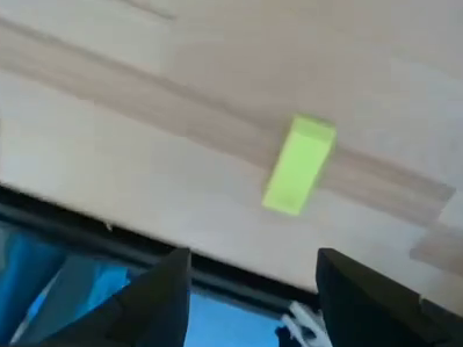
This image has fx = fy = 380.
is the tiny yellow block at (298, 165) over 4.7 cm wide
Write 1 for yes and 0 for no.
0

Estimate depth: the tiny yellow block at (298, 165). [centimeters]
18.1 cm, roughly.

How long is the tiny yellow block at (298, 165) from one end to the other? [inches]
1.9 in end to end.

